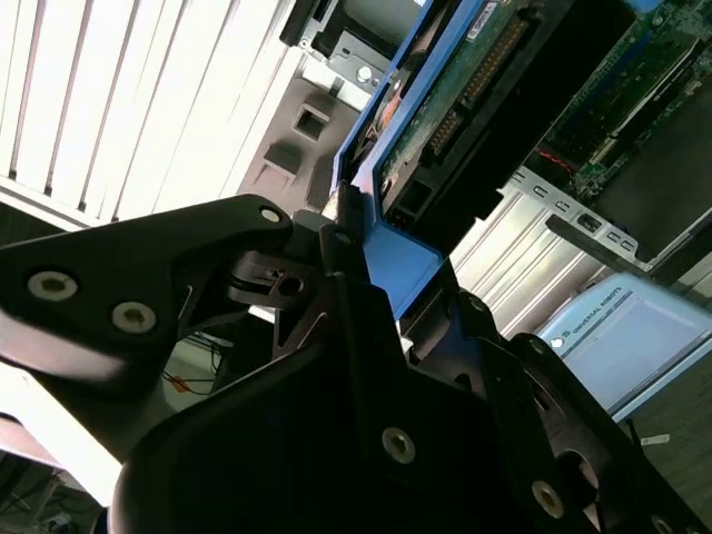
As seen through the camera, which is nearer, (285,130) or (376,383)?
(376,383)

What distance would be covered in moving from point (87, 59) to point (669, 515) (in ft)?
1.798

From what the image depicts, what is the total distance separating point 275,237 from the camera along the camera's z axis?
10.4 cm

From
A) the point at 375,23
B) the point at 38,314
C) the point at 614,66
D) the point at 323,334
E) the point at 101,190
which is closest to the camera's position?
the point at 38,314

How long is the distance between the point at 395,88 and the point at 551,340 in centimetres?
47.0

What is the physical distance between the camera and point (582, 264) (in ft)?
1.814

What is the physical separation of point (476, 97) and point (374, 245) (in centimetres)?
4.9

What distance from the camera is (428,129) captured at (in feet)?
0.430

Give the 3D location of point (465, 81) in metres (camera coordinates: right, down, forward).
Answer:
(0.030, -0.050, 0.120)

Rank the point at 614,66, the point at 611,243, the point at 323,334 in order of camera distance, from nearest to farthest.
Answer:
the point at 323,334 → the point at 611,243 → the point at 614,66

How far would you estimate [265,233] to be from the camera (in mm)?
102

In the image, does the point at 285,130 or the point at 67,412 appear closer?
the point at 67,412

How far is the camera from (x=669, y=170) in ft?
1.314

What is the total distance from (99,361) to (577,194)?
519 mm

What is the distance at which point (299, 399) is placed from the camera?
0.239ft

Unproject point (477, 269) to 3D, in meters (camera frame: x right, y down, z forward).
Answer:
(0.157, 0.007, 0.561)

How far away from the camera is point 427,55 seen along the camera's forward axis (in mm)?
179

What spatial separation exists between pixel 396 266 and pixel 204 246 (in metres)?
0.061

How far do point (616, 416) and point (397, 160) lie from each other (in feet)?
2.289

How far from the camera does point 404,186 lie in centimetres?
12.8

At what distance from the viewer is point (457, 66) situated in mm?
132

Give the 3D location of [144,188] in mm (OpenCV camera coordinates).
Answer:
(-247, -89, 513)
